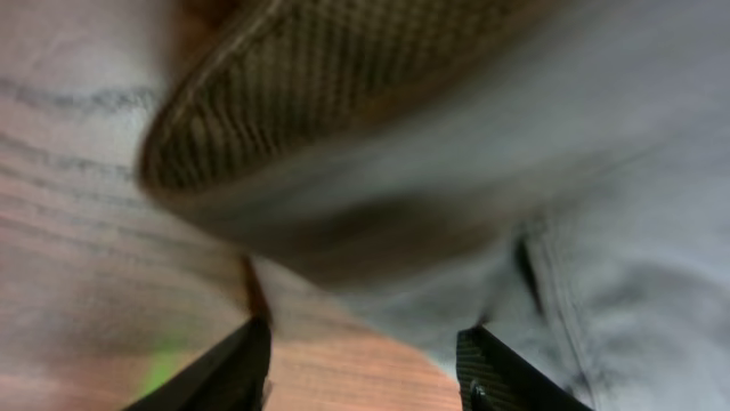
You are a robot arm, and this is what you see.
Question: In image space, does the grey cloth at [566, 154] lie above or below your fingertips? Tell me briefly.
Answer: The grey cloth at [566, 154] appears above the fingertips in the camera image.

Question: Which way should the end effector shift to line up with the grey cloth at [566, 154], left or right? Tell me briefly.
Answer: Right, as far as I can tell.

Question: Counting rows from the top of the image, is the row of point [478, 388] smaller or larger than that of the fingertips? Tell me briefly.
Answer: The row number is larger for point [478, 388].

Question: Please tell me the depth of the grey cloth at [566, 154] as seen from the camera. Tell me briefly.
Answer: About 66 mm from the camera.

